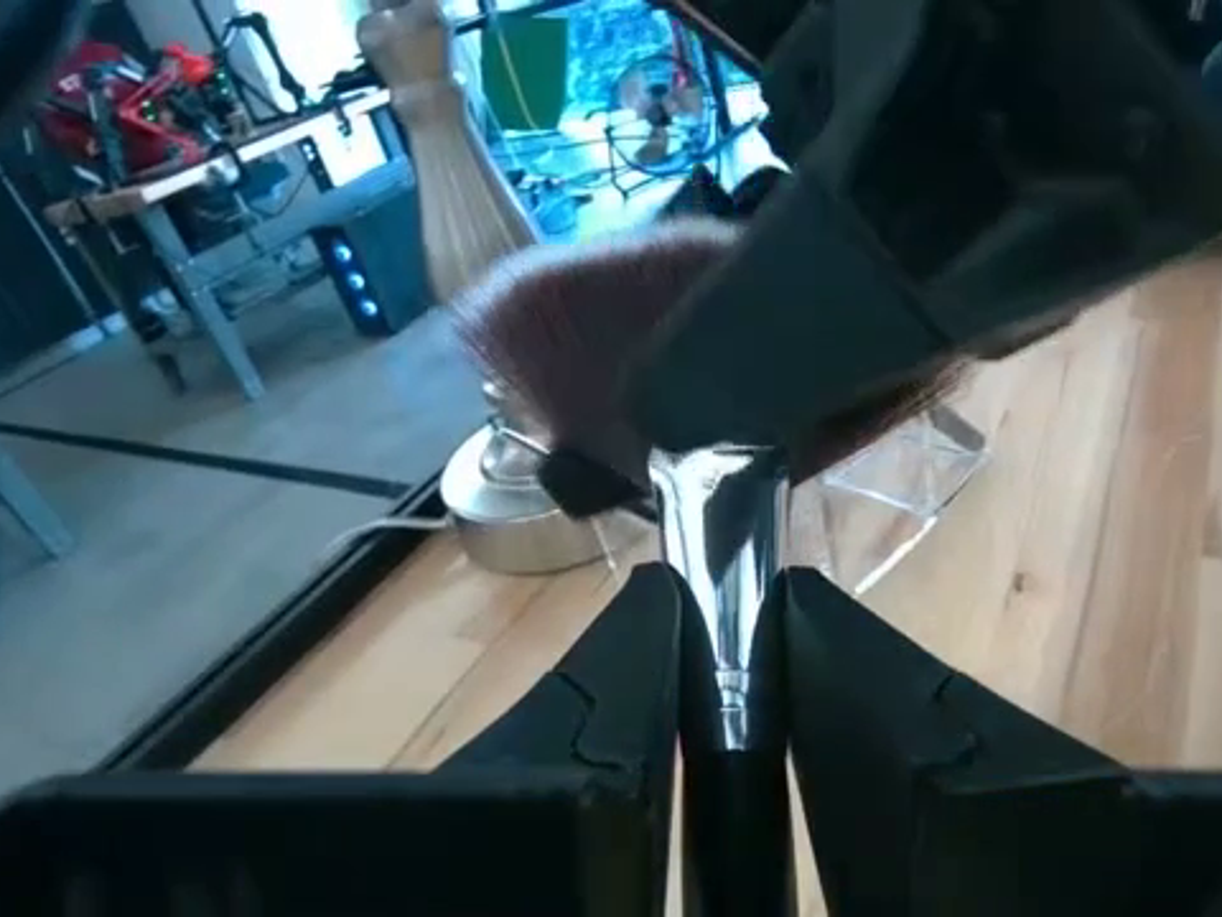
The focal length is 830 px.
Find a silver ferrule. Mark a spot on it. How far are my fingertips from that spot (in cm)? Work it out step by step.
Where the fingertips would meet: pixel (733, 611), depth ≈ 11.0 cm
Silver ferrule: pixel (721, 485), depth ≈ 10.0 cm
Ahead = object depth − fingertip depth = 10.0 − 11.0 = -1.0 cm
Right of the fingertips ≈ -0.2 cm
Down from the fingertips ≈ -1.7 cm
Total distance = √(ahead² + right² + down²) = √((-1.0)² + (-0.2)² + (-1.7)²) = 2.0 cm
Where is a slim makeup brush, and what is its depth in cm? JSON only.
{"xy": [563, 314], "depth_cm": 12.3}
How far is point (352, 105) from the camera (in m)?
3.51
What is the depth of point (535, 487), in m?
0.41
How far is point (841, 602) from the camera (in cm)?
9.4
